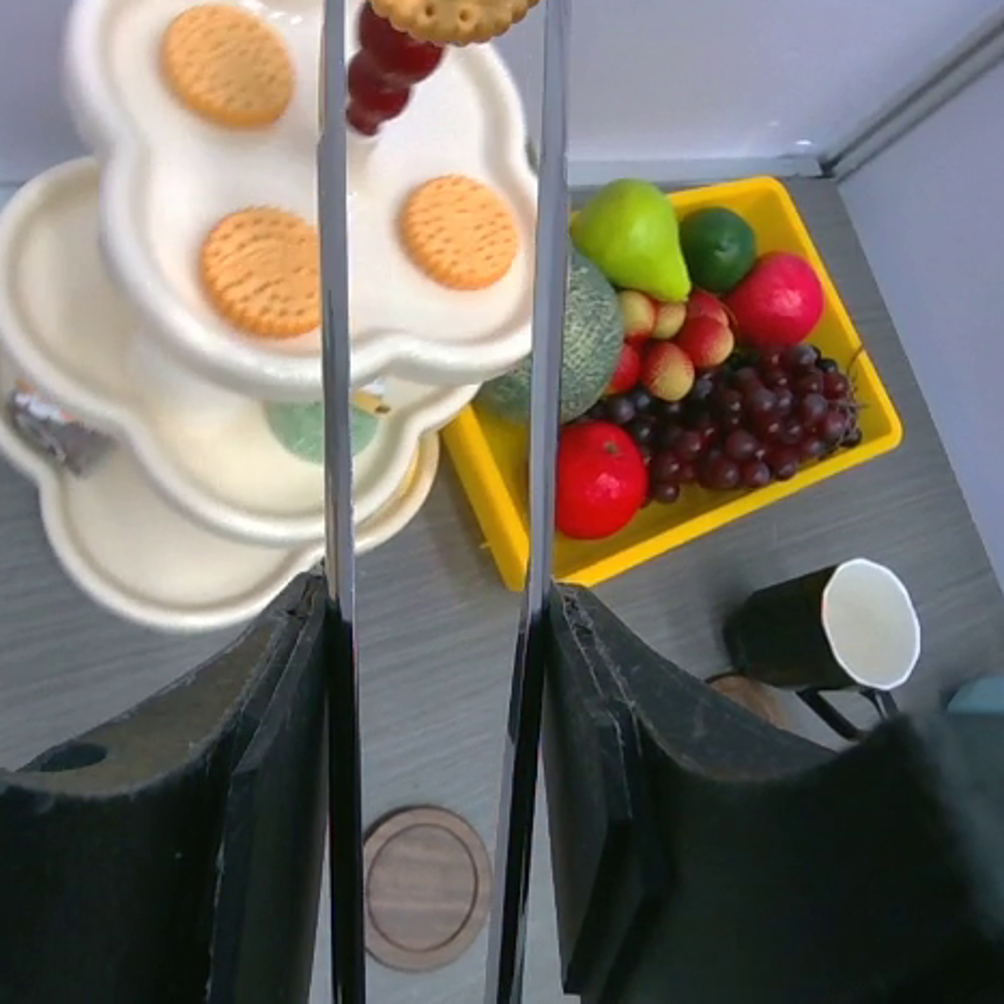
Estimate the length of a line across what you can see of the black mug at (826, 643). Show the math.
Real size: about 10.3 cm
Endpoints: (796, 692), (877, 563)
Size in the image = sqrt((877 - 796)^2 + (692 - 563)^2) = 152 px
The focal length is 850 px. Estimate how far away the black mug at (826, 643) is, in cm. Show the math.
Distance = focal length * real size / size in the image = 850 * 10.3 / 152 = 57.6 cm
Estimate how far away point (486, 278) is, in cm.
33.1
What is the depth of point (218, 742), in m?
0.075
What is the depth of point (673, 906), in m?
0.062
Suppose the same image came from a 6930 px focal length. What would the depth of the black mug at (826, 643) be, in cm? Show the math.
Distance = focal length * real size / size in the image = 6930 * 10.3 / 152 = 469.6 cm
